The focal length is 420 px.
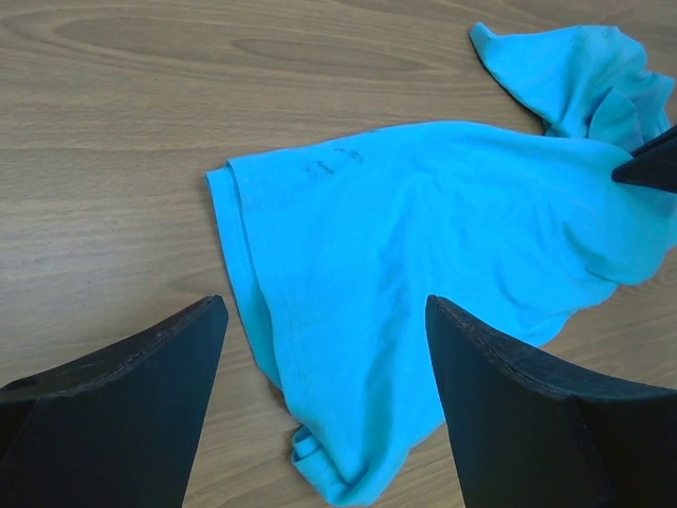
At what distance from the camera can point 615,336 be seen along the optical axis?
405mm

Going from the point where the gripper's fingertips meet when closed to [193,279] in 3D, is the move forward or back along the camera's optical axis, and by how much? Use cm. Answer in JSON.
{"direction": "forward", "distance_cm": 9.4}

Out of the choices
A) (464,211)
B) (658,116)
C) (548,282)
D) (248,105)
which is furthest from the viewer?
(658,116)

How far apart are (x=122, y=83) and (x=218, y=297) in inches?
6.52

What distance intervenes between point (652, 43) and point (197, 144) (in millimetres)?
523

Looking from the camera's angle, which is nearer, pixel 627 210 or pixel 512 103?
pixel 512 103

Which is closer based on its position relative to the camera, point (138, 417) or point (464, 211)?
point (138, 417)

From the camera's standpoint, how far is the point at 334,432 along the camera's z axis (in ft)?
0.84

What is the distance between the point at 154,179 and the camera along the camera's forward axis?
0.780 feet

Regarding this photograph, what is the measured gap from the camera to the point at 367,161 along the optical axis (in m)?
0.29

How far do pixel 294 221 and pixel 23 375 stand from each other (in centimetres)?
16.5

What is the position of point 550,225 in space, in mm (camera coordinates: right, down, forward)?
(180, -29, 353)

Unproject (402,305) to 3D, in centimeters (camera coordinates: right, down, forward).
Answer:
(4.3, 3.2, 29.5)

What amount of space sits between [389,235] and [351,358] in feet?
0.30

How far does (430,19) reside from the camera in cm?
33.2

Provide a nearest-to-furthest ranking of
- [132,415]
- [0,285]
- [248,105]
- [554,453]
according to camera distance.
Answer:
[554,453] < [132,415] < [0,285] < [248,105]

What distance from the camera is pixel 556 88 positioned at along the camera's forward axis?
1.232ft

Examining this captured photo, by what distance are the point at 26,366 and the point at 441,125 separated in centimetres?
30.4

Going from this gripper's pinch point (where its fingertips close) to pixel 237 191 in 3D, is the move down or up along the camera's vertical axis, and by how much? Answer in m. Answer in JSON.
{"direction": "up", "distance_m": 0.057}

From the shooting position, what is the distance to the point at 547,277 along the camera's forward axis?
35.2cm

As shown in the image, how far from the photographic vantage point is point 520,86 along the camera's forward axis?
35.9 cm

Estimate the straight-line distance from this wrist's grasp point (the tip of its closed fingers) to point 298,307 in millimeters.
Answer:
113

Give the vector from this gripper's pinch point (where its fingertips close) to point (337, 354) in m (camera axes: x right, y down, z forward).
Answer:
(0.004, 0.044, 0.118)

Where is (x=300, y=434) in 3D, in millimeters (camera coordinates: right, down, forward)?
(-26, 110, 261)

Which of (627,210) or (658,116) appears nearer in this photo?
(627,210)

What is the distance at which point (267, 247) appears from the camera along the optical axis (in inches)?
10.07

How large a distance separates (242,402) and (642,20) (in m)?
0.57
